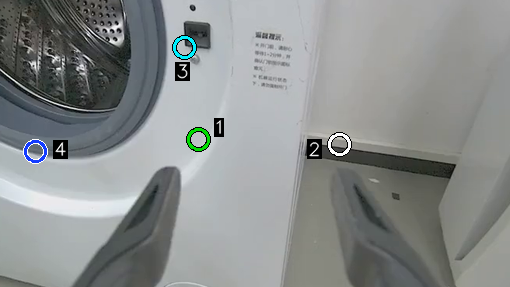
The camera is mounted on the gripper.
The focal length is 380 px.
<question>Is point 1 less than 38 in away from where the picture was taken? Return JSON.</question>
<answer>{"estimate": true}</answer>
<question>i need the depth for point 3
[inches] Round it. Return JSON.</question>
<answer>{"estimate_in": 13}</answer>
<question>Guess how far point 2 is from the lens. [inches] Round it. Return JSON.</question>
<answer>{"estimate_in": 38}</answer>
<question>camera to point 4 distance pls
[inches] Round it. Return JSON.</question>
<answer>{"estimate_in": 18}</answer>
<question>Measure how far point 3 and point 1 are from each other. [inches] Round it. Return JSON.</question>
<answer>{"estimate_in": 4}</answer>
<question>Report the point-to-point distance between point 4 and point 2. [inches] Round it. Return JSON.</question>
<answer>{"estimate_in": 27}</answer>
